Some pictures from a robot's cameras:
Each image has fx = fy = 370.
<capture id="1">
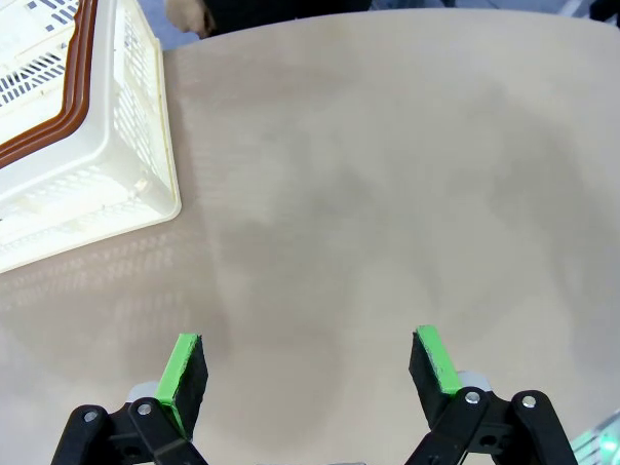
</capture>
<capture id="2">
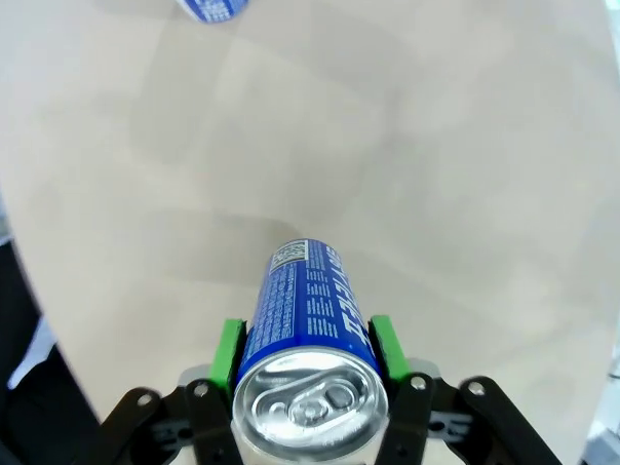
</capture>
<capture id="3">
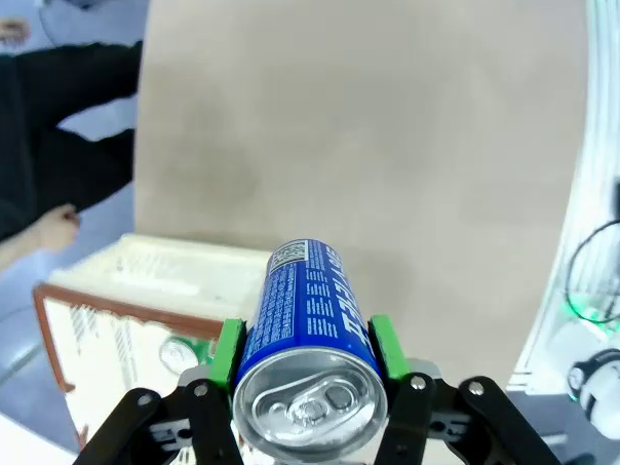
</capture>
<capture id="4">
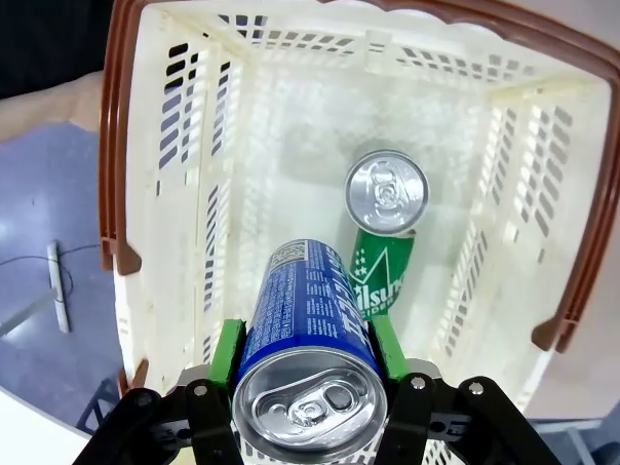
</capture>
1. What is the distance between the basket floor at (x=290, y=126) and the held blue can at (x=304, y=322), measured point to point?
25.8 cm
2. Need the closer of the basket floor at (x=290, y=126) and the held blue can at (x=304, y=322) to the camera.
The held blue can
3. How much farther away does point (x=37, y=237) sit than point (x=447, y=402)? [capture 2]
15.8 cm
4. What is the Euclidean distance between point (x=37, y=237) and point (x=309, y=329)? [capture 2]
27.1 cm
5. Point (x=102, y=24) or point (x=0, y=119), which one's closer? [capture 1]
Point (x=102, y=24)
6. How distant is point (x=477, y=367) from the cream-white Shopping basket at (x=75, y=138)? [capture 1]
39.9 cm
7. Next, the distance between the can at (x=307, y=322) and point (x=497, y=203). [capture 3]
39.9 cm
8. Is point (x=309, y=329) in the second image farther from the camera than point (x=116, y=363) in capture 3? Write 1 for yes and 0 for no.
0
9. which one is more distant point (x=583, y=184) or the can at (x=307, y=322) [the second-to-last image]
Point (x=583, y=184)
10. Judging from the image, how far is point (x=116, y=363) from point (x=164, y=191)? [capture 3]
26.5 cm
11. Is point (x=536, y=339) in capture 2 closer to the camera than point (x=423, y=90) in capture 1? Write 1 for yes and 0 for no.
1
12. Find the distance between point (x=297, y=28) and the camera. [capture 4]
19.7 cm
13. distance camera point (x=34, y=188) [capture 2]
24.5 cm
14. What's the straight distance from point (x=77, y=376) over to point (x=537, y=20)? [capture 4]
234.4 cm
